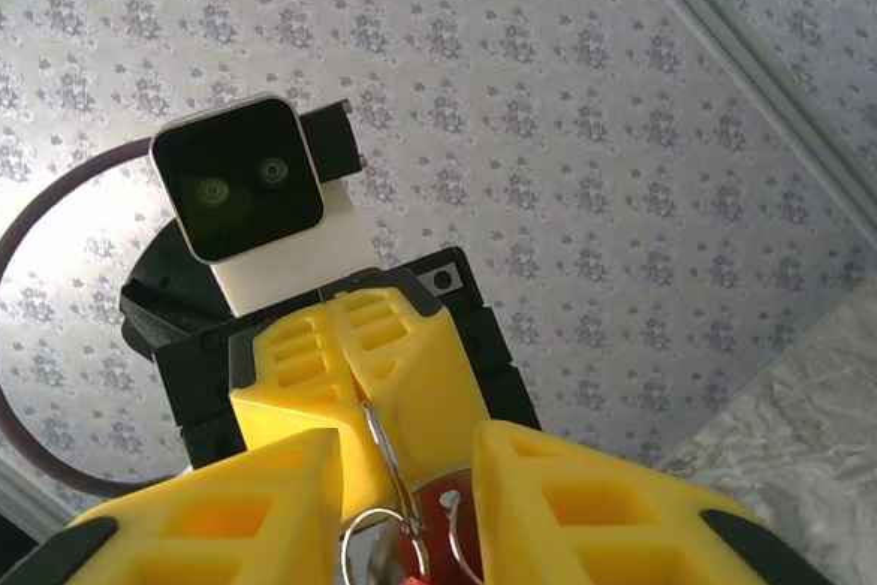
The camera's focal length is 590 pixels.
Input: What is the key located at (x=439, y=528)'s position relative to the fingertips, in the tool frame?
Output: Right: 0.3 inches; down: 1.5 inches; forward: 0.6 inches.
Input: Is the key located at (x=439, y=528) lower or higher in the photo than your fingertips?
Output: Lower.
